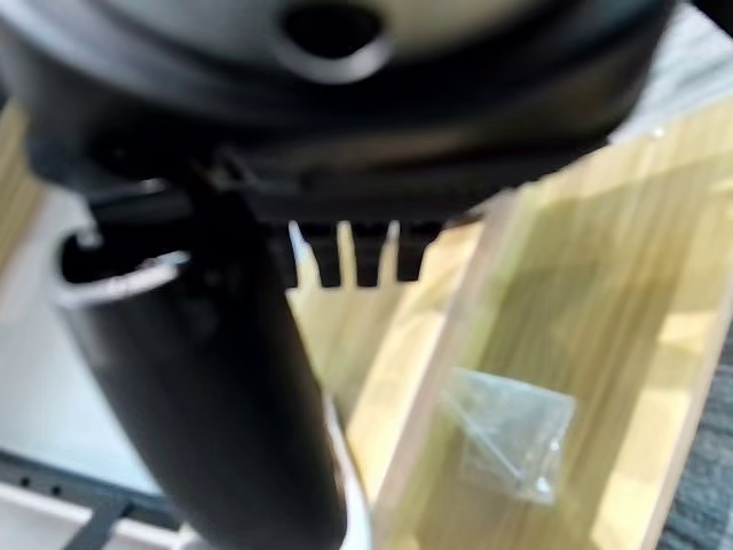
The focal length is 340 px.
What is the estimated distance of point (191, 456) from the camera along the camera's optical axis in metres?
0.08

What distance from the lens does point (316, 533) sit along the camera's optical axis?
0.11 m

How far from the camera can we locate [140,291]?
6.1cm

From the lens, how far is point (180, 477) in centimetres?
8.5

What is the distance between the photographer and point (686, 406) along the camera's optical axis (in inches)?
8.74

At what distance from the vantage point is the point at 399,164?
0.06 metres

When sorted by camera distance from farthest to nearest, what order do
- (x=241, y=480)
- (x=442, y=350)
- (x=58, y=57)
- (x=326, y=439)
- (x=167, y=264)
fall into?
(x=442, y=350) → (x=326, y=439) → (x=241, y=480) → (x=167, y=264) → (x=58, y=57)

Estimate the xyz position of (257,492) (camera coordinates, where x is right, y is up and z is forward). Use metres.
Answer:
(-0.029, -0.056, 0.092)

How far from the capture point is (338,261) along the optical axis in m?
0.11

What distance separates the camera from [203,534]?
0.10 metres

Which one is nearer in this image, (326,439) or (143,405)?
(143,405)

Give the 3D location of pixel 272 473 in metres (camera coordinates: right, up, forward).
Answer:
(-0.025, -0.051, 0.092)

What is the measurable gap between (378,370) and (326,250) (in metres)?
0.15

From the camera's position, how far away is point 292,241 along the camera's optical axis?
9.9cm

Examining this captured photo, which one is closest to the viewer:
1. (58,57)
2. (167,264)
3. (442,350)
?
(58,57)

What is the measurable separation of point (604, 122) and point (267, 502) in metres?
0.11

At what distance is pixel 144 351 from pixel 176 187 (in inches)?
1.25

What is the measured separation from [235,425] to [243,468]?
0.046 ft

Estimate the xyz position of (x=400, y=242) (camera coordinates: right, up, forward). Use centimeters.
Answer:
(1.1, 1.3, 10.8)

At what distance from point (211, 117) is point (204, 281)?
0.03 m

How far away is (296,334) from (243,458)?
33mm

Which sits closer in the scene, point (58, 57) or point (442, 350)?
point (58, 57)

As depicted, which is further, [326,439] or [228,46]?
[326,439]
